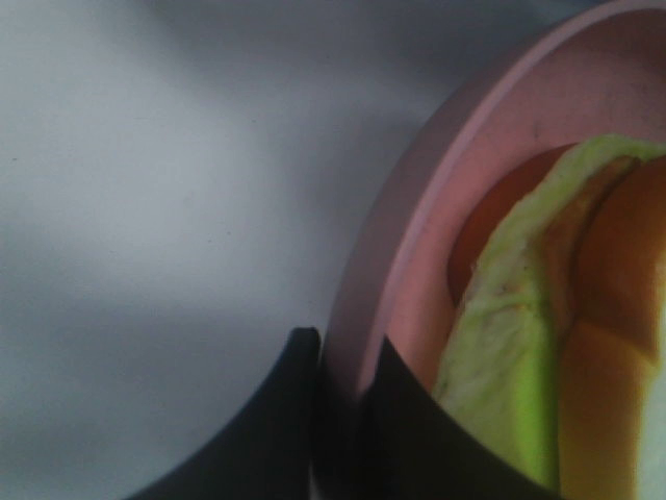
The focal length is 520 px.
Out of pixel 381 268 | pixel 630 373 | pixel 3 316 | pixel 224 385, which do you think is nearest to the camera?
pixel 381 268

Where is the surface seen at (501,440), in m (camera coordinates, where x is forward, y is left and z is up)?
(0.126, -0.040, -0.051)

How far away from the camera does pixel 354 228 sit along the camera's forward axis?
26.9cm

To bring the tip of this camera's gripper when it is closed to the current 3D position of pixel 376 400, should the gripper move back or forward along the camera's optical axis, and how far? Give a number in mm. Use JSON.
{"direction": "back", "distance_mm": 35}

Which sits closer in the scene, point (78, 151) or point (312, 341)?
point (312, 341)

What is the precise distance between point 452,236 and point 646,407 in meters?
0.057

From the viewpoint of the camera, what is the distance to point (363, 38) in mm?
248

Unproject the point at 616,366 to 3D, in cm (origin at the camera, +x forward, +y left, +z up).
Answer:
(11.7, -6.3, -3.0)

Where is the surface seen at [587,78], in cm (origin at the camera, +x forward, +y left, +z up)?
(14.8, -7.2, 4.2)

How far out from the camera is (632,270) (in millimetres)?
116

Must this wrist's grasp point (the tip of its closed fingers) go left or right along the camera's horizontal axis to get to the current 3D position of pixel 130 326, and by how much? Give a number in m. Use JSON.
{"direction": "left", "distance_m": 0.086}

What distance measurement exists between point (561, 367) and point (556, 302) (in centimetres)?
1.6

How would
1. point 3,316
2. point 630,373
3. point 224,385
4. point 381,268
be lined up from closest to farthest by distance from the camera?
point 381,268
point 630,373
point 3,316
point 224,385

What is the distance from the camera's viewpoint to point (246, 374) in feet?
0.840

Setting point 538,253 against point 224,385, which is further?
point 224,385

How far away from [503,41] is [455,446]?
0.268 m

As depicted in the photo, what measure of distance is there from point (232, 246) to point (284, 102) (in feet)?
0.228

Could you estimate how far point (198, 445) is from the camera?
0.252 meters

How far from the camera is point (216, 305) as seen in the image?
240 mm

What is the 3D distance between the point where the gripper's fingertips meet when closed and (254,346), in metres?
0.142

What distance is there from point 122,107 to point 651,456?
201 mm

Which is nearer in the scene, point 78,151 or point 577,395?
point 577,395

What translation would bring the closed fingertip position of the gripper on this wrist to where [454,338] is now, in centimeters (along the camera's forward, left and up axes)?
(0.8, -3.0, 0.5)

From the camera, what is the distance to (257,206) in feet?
0.785

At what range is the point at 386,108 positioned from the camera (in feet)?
0.862

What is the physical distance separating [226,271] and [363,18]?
0.135 m

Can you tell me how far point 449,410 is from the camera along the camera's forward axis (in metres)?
0.127
